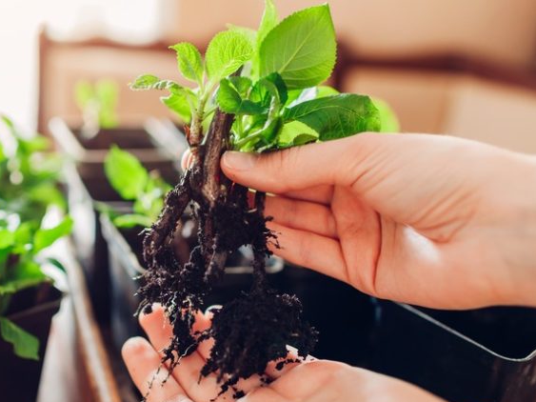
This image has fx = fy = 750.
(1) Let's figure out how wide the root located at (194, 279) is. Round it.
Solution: About 6 cm
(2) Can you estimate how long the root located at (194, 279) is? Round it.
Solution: About 12 cm
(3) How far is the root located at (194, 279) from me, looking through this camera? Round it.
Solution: About 34 cm
